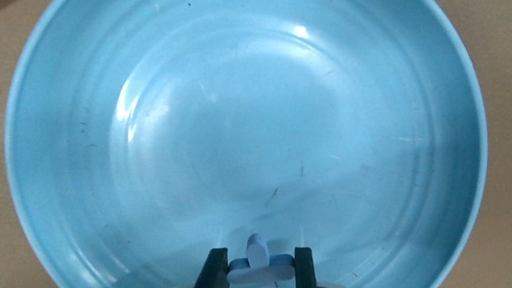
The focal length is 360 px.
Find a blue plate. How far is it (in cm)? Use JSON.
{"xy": [245, 99], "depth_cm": 16.3}
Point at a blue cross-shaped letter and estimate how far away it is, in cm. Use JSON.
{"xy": [260, 268], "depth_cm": 15.0}
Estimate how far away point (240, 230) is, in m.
0.175
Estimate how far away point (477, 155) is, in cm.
14.8
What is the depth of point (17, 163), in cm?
14.7
